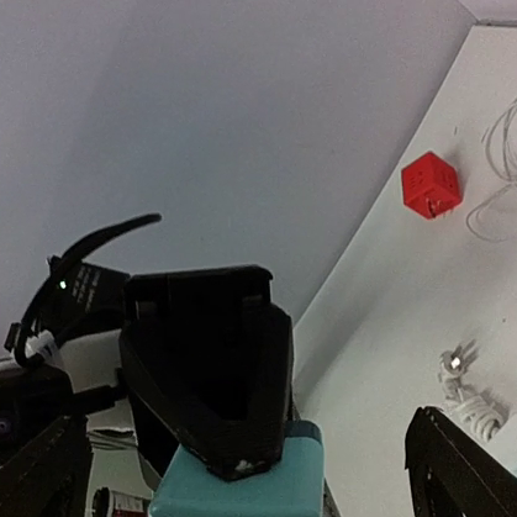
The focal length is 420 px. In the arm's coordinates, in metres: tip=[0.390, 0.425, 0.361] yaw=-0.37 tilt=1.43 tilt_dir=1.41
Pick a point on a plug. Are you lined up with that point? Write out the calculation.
Plug: pixel (247, 491)
Going straight down, the gripper lands at: (255, 444)
Gap right in the picture ≈ 0.000 m
Gap up in the picture ≈ -0.013 m
Picture right, in the arm's axes = (cos(yaw), sin(yaw)) = (cos(-0.37), sin(-0.37)) = (0.932, -0.362)
Picture up, in the arm's axes = (-sin(yaw), cos(yaw)) = (0.362, 0.932)
Move = gap right * picture right + gap up * picture up = 0.000 * (0.932, -0.362) + (-0.013) * (0.362, 0.932) = (-0.005, -0.012) m
Target = tip + move = (0.390, 0.425) + (-0.005, -0.012) = (0.385, 0.413) m
Distance to move = sqrt((-0.005)^2 + (-0.012)^2) = 0.013 m
Lined up (within 0.02 m)? 0.013 < 0.02, so yes
